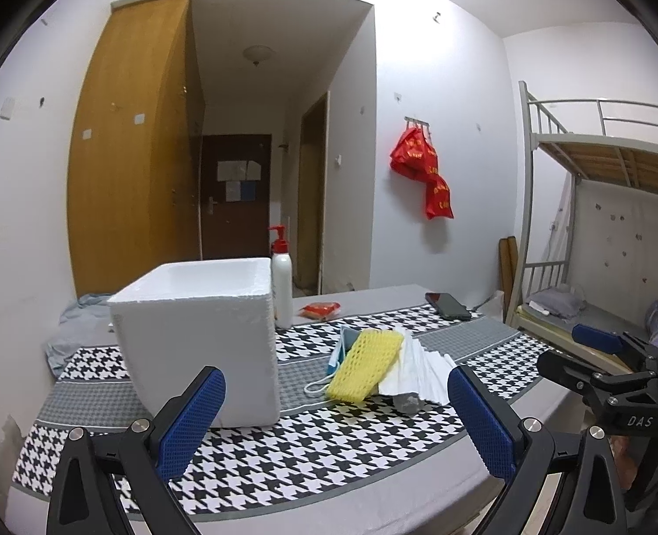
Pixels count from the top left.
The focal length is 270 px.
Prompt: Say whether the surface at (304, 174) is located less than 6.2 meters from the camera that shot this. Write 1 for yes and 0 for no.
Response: 1

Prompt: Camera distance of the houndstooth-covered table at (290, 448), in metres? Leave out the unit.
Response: 0.235

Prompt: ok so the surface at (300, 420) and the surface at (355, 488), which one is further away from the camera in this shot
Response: surface at (300, 420)

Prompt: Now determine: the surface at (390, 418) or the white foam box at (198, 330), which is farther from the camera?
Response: surface at (390, 418)

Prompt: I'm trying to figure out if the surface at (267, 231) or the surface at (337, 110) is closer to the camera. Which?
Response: surface at (337, 110)

